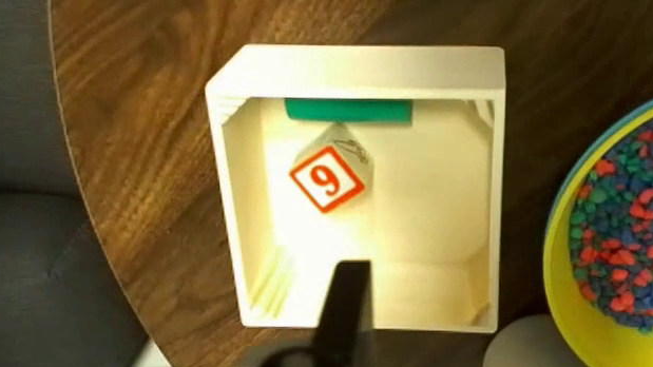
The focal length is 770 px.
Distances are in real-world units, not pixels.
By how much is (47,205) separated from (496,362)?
0.956 metres

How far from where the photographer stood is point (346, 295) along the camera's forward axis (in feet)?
0.458

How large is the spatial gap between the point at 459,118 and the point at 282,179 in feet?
0.337

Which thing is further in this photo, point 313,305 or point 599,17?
point 313,305

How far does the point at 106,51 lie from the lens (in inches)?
16.61

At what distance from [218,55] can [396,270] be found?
15.0 cm

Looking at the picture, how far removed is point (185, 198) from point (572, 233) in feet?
0.720

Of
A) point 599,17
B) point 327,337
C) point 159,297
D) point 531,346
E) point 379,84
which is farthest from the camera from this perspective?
point 159,297

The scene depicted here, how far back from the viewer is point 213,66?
0.415 meters

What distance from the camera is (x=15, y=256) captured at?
1.180m

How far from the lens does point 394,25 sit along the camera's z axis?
0.387 m

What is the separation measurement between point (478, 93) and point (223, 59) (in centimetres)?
14.4

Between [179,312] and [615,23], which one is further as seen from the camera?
[179,312]

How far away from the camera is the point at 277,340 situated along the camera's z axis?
49.2 cm

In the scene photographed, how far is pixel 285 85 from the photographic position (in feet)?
1.140

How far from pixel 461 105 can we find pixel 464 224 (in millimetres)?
70

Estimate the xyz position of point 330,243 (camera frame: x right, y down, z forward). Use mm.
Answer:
(3, 34, 445)

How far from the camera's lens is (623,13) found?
0.362 meters

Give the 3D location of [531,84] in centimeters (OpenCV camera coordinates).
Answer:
(10.5, -5.1, 38.7)

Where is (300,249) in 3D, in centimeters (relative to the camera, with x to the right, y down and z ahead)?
(-1.4, 3.8, 45.0)

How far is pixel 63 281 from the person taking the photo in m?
1.161

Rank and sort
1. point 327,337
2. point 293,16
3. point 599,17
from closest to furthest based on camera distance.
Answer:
point 327,337, point 599,17, point 293,16

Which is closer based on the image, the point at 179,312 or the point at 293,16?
the point at 293,16
